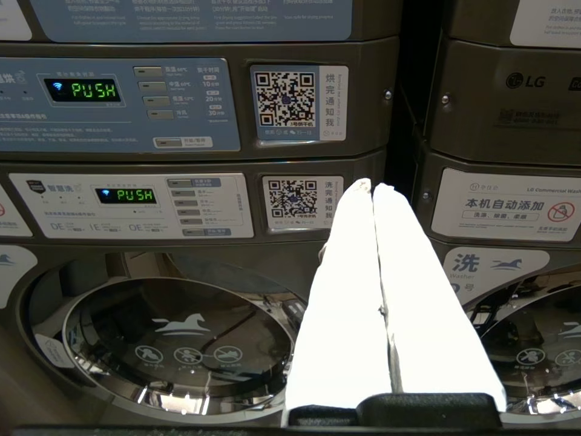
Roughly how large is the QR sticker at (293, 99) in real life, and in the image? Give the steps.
Physical size ≈ 6.2 cm
Edge pixels: (256, 99), (315, 99)
Size in pixels = 315 − 256 = 59 px
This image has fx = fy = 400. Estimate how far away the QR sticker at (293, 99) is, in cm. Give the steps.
Depth = focal length × physical size / size in pixels = 400 × 6.2 / 59 = 42.0 cm
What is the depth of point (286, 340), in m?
0.725
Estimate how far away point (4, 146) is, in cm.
44.4
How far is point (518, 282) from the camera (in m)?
0.622
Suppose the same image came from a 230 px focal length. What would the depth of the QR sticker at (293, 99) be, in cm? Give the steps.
Depth = focal length × physical size / size in pixels = 230 × 6.2 / 59 = 24.2 cm
